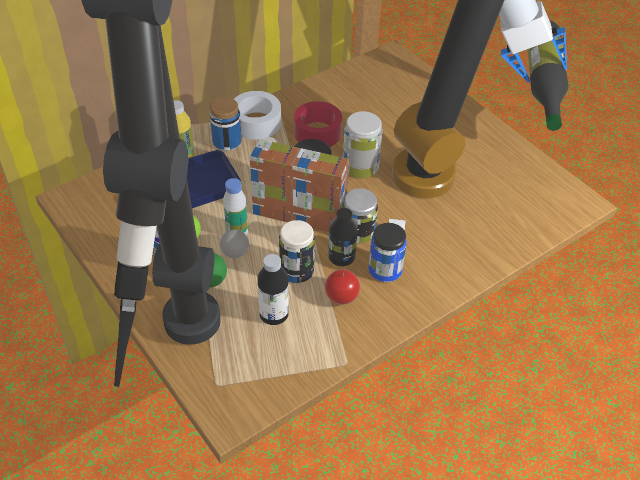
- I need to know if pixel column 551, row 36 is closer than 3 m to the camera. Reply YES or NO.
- YES
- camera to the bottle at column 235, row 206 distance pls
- 1.61 m
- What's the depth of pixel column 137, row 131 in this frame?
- 1.02 m
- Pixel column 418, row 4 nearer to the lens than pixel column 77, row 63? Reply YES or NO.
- NO
